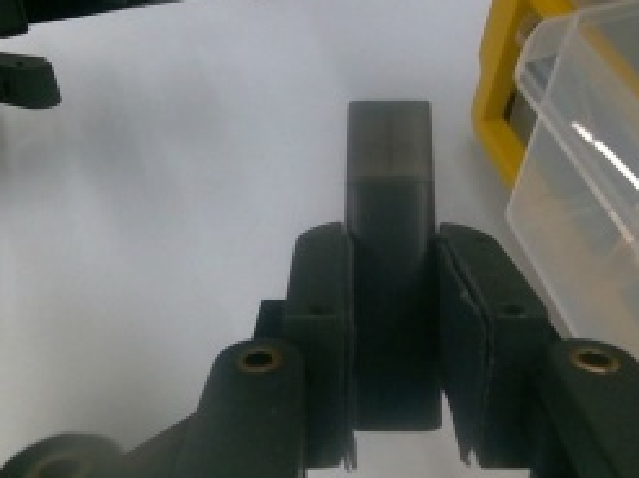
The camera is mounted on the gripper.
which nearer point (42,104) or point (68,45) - point (42,104)
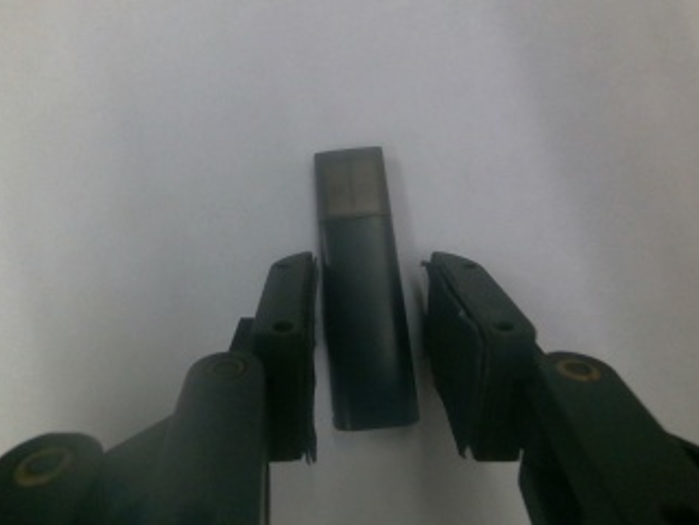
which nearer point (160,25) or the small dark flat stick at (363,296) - the small dark flat stick at (363,296)
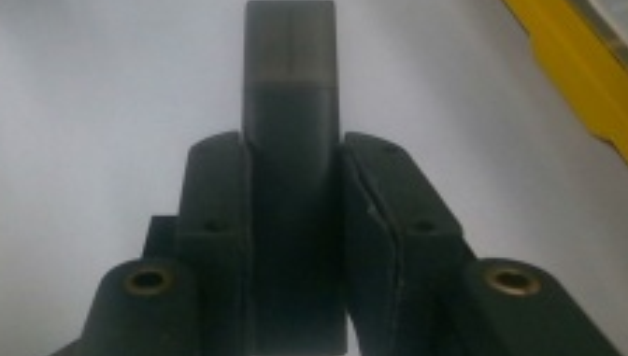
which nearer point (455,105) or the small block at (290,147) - the small block at (290,147)
